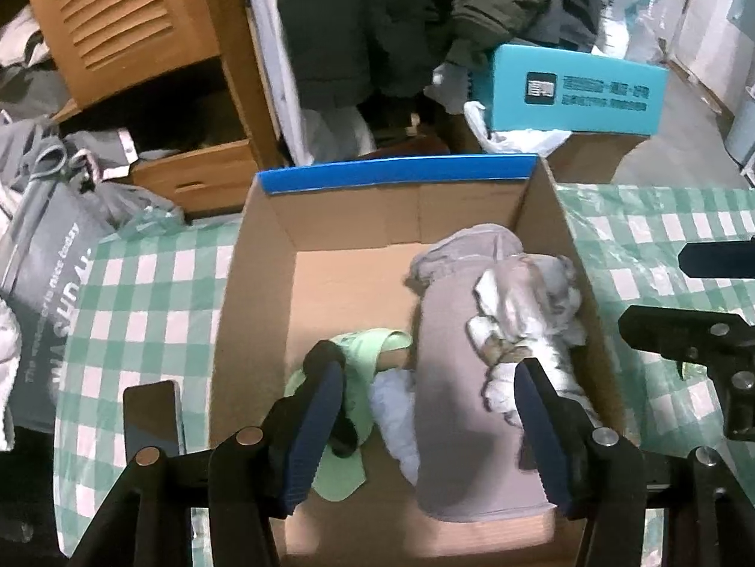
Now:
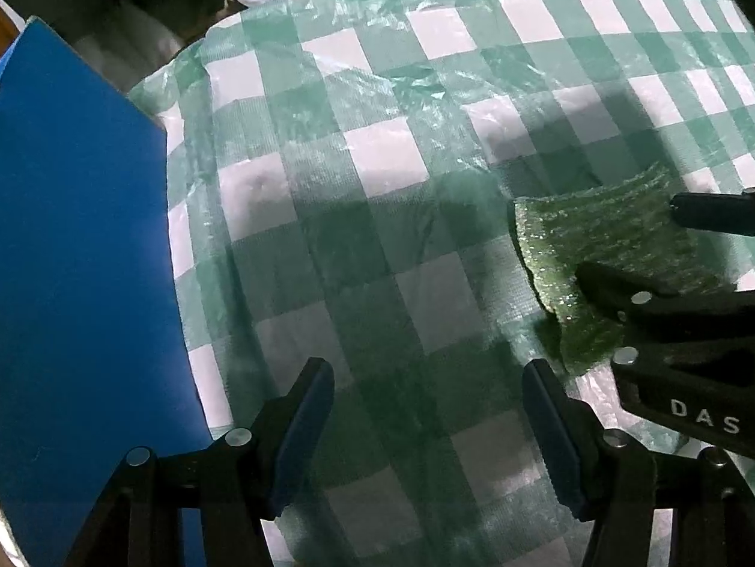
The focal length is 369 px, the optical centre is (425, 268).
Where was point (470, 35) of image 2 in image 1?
[651, 233]
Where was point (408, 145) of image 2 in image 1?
[631, 279]
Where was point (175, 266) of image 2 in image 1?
hidden
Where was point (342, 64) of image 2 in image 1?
[605, 235]
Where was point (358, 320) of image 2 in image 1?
[621, 346]
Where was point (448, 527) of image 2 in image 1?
[648, 442]
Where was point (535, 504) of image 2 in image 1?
[677, 439]
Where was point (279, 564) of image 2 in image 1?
hidden
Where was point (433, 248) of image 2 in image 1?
hidden
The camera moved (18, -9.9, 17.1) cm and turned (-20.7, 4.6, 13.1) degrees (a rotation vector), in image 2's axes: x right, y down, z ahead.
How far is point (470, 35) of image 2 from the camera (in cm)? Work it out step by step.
Same point in image 1: (651, 233)
Lens distortion: too large to triangulate
Depth by eye ≈ 17.2 cm
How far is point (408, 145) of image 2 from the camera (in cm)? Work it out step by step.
Same point in image 1: (631, 279)
Lens distortion: too large to triangulate
Depth by eye ≈ 15.9 cm
